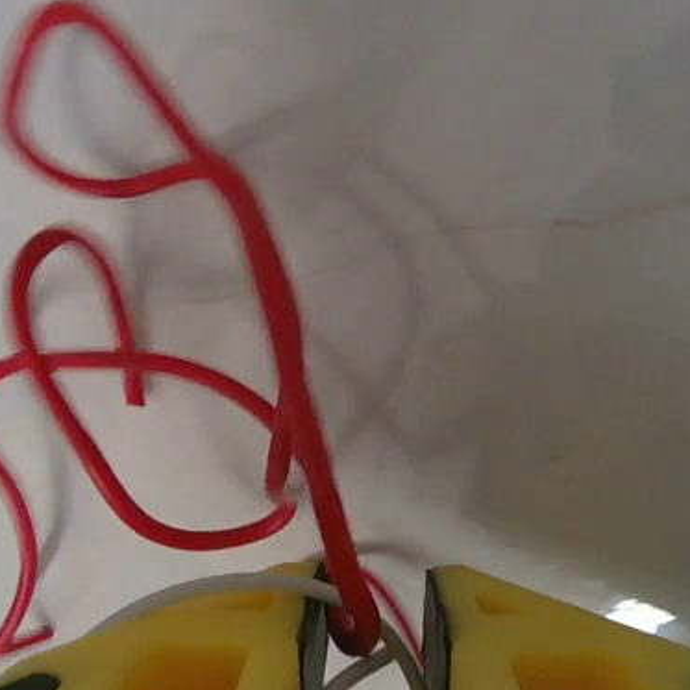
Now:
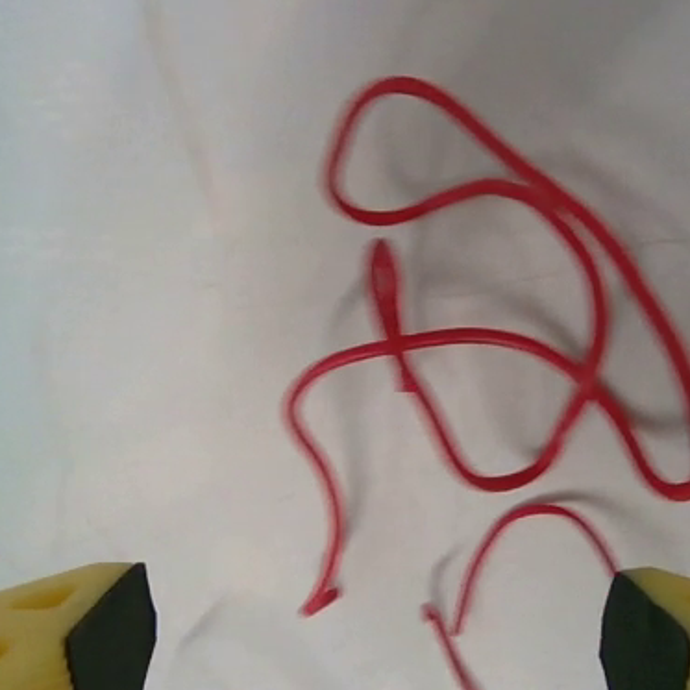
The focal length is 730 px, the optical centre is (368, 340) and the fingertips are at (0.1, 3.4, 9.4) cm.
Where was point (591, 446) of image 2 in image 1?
[365, 484]
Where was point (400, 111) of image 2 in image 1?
[93, 45]
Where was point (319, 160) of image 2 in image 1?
out of view
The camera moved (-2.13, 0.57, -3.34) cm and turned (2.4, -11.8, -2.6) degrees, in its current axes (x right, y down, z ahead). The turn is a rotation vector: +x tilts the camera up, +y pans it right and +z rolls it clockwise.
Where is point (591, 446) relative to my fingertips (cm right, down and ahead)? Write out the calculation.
Match in image 1: (365, 484)
Lens distortion: small
Corrected for the turn = (365, 484) rotated by (-2.4, 11.8, 2.6) degrees = (511, 523)
Disparity in x = 511 - 591 = -80 px
Pixels from centre = 511 - 368 = 143 px
Depth = (focal length * move right - pixels from centre * move ahead) / disparity = (730 * (-2.13) - 143 * (-3.34)) / (-80) = (-1554.9 - (-477.62)) / (-80) = -1077.28 / (-80) = 13.5 cm
Right of the camera = (x - centre x) * depth / focal length = (591 - 368) * 13.5 / 730 = 4.1 cm
Down from the camera = (y - centre y) * depth / focal length = (446 - 340) * 13.5 / 730 = 2.0 cm
Offset = (right, down, depth) - fingertips = (4.1, 2.0, 13.5) - (0.1, 3.4, 9.4) = (4.0, -1.4, 4.1) cm
Is that point where the fingertips would close? no
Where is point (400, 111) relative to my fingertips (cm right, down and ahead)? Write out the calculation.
Match in image 1: (93, 45)
Lens distortion: small
Corrected for the turn = (93, 45) rotated by (-2.4, 11.8, 2.6) degrees = (269, 86)
Disparity in x = 269 - 400 = -131 px
Pixels from centre = 269 - 368 = -99 px
Depth = (focal length * move right - pixels from centre * move ahead) / disparity = (730 * (-2.13) - (-99) * (-3.34)) / (-131) = (-1554.9 - 330.66) / (-131) = -1885.56 / (-131) = 14.4 cm
Right of the camera = (x - centre x) * depth / focal length = (400 - 368) * 14.4 / 730 = 0.6 cm
Down from the camera = (y - centre y) * depth / focal length = (111 - 340) * 14.4 / 730 = -4.5 cm
Offset = (right, down, depth) - fingertips = (0.6, -4.5, 14.4) - (0.1, 3.4, 9.4) = (0.5, -7.9, 5.0) cm
Is that point where the fingertips would close? no
